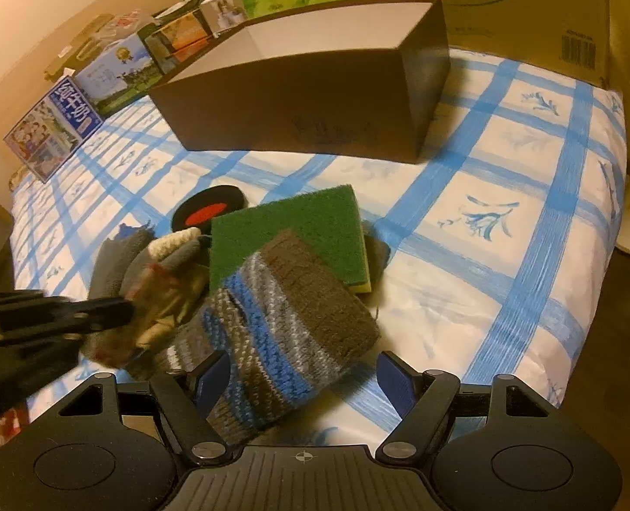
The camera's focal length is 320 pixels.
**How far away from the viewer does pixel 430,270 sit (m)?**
0.224m

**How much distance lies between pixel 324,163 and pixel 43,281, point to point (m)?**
0.481m

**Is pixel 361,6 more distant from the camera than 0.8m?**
no

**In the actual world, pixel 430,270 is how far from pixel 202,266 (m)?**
0.176m

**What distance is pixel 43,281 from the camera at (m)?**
0.398m

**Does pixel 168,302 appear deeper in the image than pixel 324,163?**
no

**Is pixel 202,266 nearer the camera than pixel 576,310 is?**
no

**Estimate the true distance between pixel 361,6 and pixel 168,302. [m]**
0.462m

